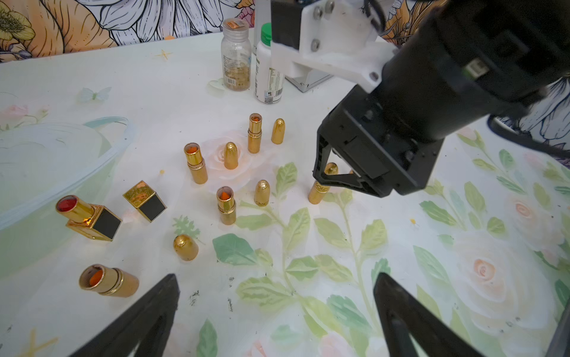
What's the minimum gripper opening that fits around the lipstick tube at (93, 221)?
3.1 cm
